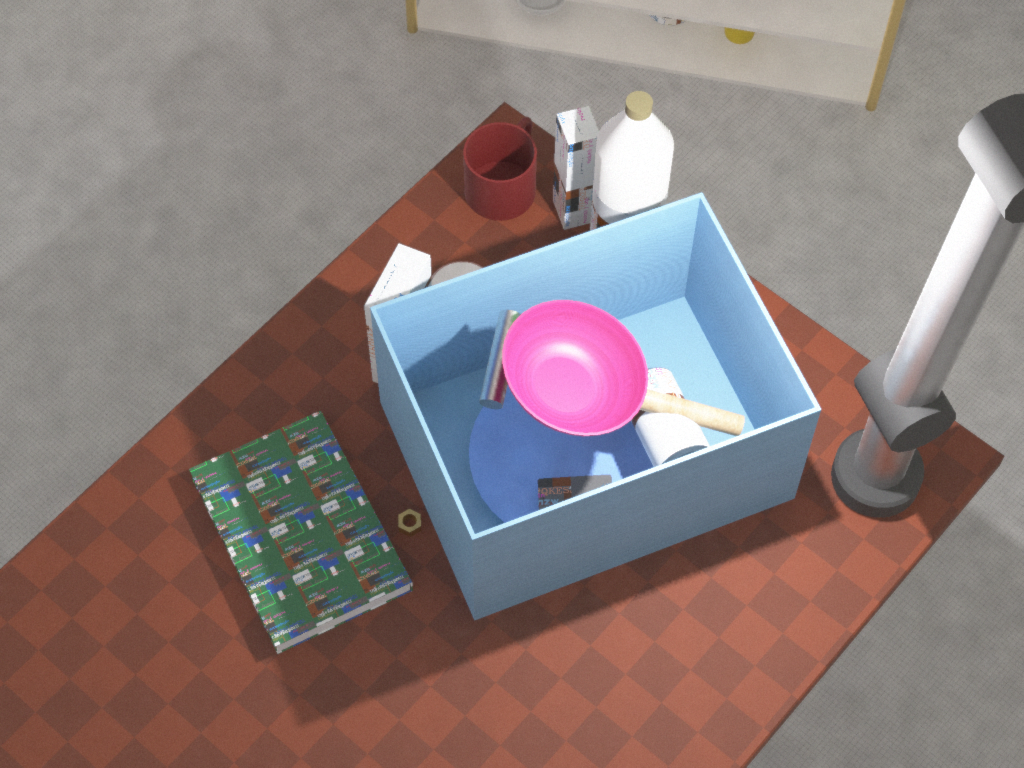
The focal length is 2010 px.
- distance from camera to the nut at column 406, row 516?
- 2.31 m
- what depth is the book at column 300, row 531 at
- 2.28 m
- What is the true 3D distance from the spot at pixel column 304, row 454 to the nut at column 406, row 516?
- 0.14 m
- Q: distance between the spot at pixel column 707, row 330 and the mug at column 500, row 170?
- 0.35 m
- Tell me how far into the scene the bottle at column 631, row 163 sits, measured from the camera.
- 2.26 m
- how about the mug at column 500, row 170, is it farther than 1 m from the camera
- Yes
